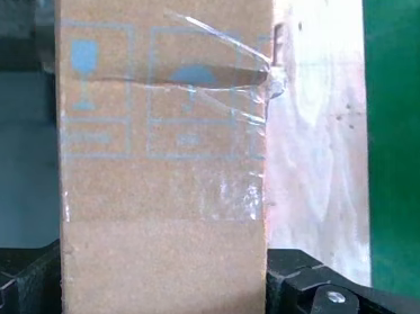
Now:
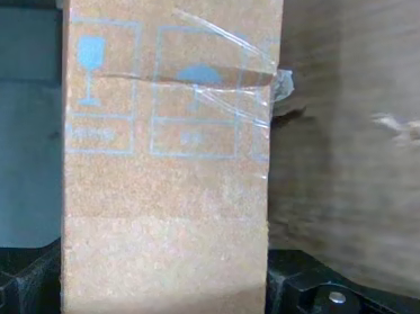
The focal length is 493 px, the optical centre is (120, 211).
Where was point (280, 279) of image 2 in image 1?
on the gripper
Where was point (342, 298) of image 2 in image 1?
on the gripper
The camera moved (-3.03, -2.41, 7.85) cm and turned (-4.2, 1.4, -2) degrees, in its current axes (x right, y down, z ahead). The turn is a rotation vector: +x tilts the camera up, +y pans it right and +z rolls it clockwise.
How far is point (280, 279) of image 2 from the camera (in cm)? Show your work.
Match in image 1: it moves with the camera, so can't triangulate
Depth ≈ 12.2 cm
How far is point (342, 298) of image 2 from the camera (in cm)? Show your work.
Match in image 1: it moves with the camera, so can't triangulate
Depth ≈ 11.0 cm
